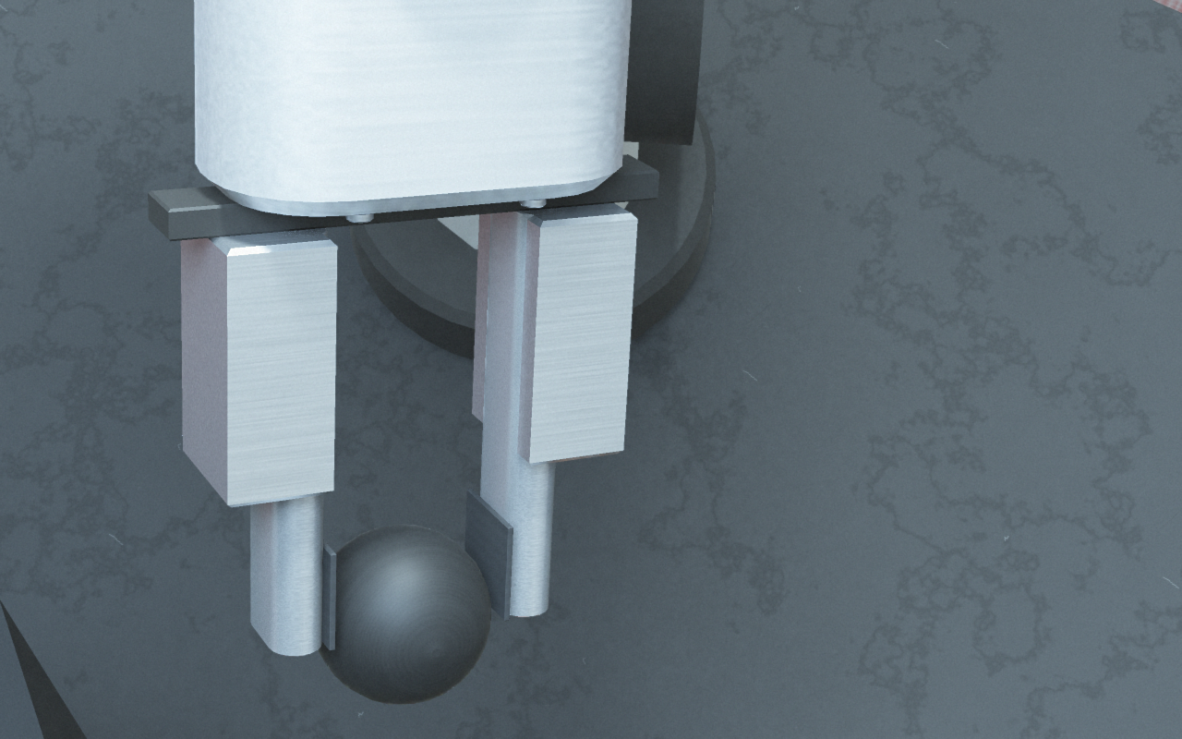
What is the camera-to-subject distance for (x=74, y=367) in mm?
883

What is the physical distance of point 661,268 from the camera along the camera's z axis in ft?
2.839

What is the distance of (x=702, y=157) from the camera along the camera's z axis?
887mm

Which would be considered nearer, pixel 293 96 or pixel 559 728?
pixel 293 96

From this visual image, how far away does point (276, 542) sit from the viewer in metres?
0.435

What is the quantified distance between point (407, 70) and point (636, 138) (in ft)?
1.222

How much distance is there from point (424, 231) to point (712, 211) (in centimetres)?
11.6

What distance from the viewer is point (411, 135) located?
1.322 feet

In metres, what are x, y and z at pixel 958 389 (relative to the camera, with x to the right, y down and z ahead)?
(0.141, 0.008, 0.883)

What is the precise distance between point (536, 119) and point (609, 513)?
45.7 cm

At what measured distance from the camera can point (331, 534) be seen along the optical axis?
85.4cm

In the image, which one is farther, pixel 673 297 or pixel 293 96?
pixel 673 297

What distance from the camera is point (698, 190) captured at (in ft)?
2.888

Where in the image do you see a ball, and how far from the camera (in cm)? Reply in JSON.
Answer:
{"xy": [406, 614], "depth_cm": 44.4}

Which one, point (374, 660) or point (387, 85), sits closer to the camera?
point (387, 85)

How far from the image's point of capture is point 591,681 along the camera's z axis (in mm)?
830

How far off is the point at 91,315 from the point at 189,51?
4.95 inches

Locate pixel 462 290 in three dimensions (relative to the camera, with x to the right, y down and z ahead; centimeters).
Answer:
(-4.8, -2.9, 86.0)
